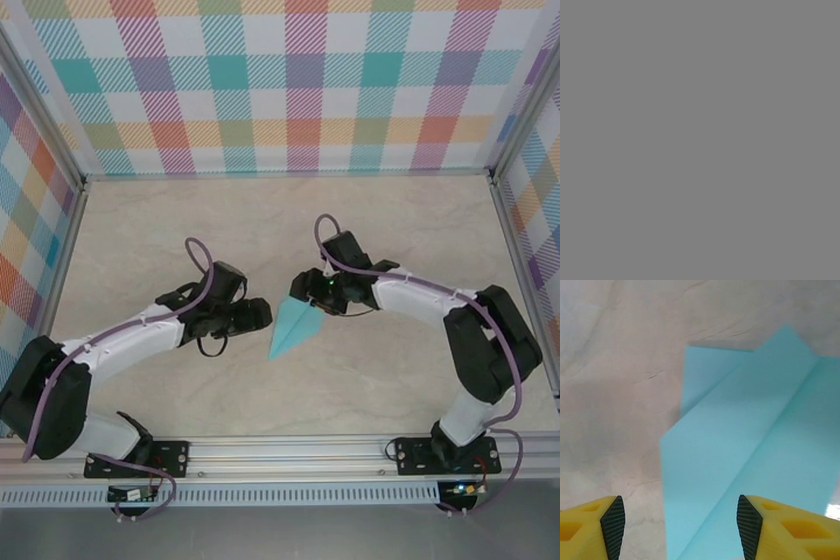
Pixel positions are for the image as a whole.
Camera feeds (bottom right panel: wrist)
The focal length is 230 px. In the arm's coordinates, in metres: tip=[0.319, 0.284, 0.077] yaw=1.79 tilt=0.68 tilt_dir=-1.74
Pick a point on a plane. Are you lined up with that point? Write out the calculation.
Plane: pixel (767, 455)
Going straight down, the gripper lands at: (742, 458)
Error right in the image ≈ 0.014 m
Error up in the image ≈ 0.005 m
Image right, in the arm's axes = (cos(yaw), sin(yaw)) = (cos(1.79), sin(1.79)) = (-0.217, 0.976)
Image up, in the arm's axes = (-sin(yaw), cos(yaw)) = (-0.976, -0.217)
Move = error right × image right + error up × image up = 0.014 × (-0.217, 0.976) + 0.005 × (-0.976, -0.217) = (-0.008, 0.013) m
Target = tip + move = (0.319, 0.284) + (-0.008, 0.013) = (0.311, 0.297) m
Distance to move = √((-0.008)² + 0.013²) = 0.015 m
Lined up (within 0.02 m)? 0.015 < 0.02, so yes
